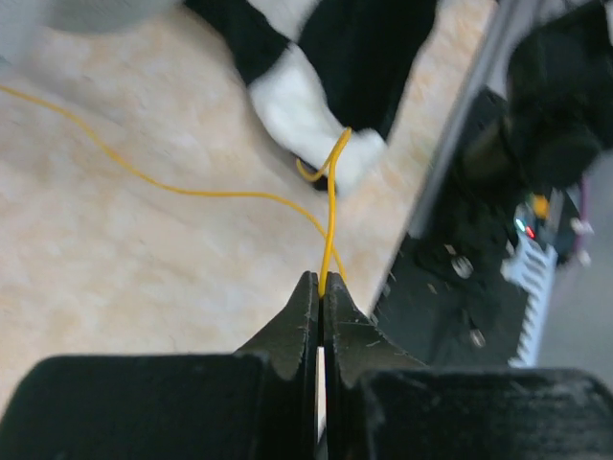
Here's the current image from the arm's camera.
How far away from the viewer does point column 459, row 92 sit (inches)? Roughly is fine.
Estimated at 15 in.
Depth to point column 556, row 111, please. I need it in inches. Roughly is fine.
Estimated at 9 in.
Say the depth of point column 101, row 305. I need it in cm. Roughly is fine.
The camera is 25 cm from point column 101, row 305.
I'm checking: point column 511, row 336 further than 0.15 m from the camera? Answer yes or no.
Yes
